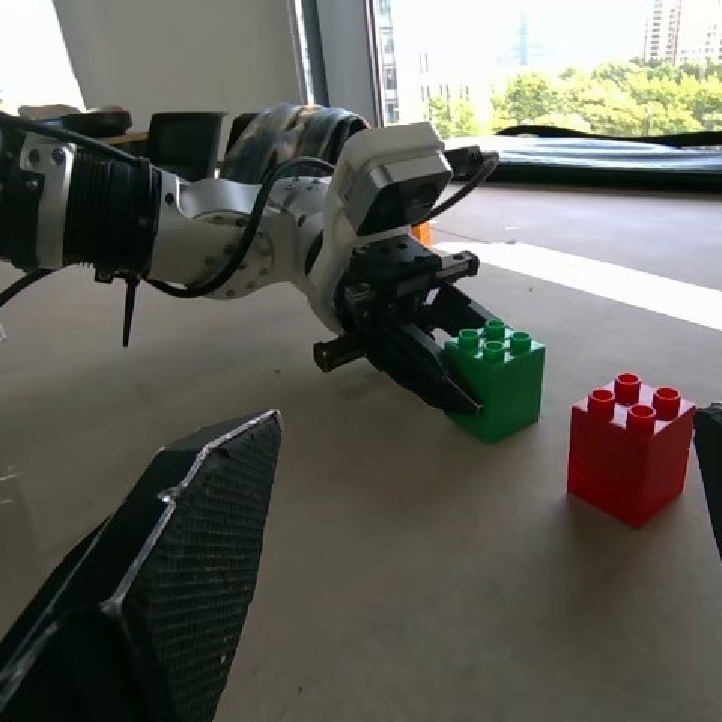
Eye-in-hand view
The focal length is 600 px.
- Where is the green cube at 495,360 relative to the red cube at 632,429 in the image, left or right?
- Left.
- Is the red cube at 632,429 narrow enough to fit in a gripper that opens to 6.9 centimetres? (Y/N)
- Y.
